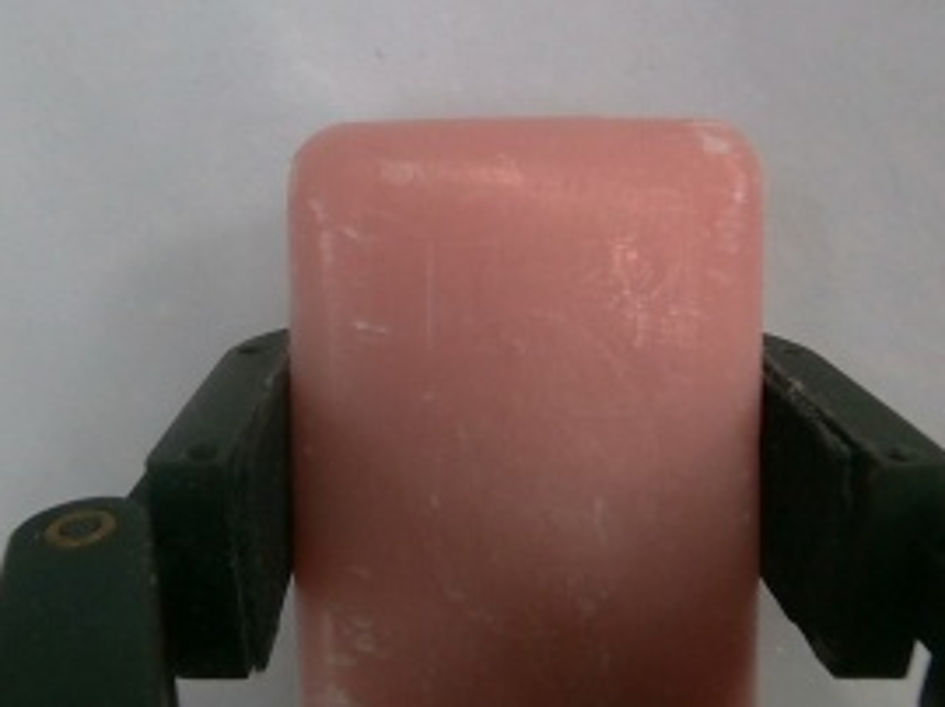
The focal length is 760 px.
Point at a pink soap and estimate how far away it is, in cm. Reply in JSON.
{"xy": [523, 253], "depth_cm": 7.0}
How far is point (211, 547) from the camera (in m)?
0.066
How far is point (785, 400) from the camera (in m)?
0.077
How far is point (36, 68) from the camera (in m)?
0.109
